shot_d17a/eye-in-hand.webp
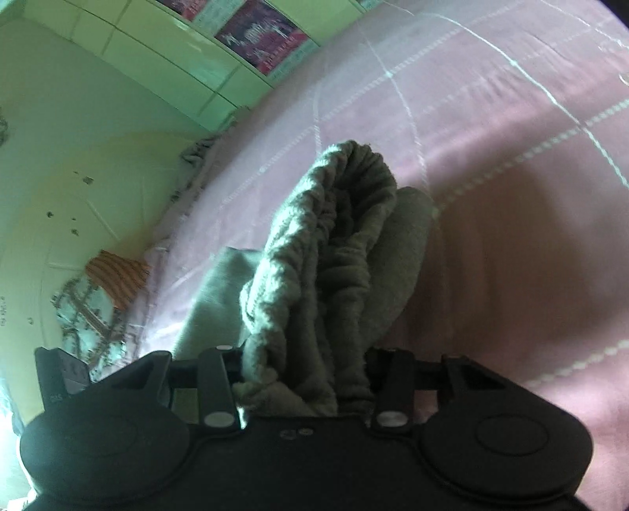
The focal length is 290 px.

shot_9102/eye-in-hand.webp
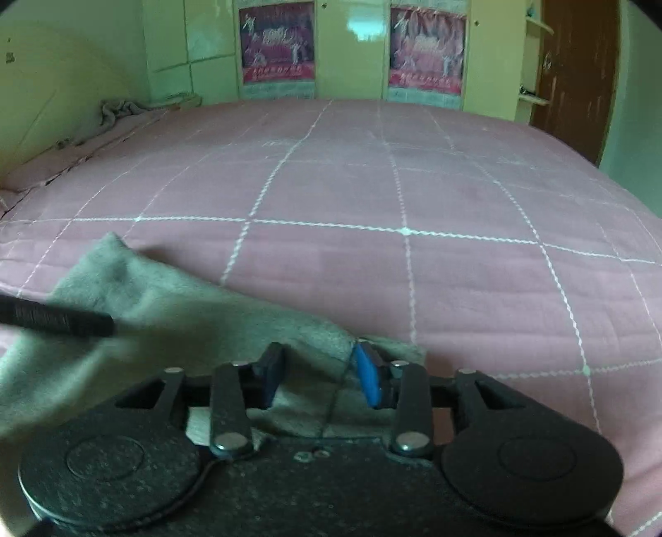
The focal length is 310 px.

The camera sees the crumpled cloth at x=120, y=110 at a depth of eighty-three centimetres.
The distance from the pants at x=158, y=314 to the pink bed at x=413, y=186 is thirty-one centimetres.
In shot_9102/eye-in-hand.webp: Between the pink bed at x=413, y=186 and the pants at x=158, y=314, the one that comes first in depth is the pants.
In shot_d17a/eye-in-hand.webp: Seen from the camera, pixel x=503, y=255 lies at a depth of fifteen centimetres.
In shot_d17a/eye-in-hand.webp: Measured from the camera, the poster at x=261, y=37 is one hundred thirty-three centimetres away.
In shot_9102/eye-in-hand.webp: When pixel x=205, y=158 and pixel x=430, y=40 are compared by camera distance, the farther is pixel x=430, y=40.
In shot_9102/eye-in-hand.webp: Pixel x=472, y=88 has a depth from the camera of one hundred twenty-five centimetres.
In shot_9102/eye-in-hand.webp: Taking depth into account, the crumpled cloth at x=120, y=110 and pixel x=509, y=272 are one hundred twenty-nine centimetres apart.
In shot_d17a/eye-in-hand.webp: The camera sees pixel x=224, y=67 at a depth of one hundred forty-nine centimetres.
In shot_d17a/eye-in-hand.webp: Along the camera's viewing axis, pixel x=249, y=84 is one hundred sixty-one centimetres out.
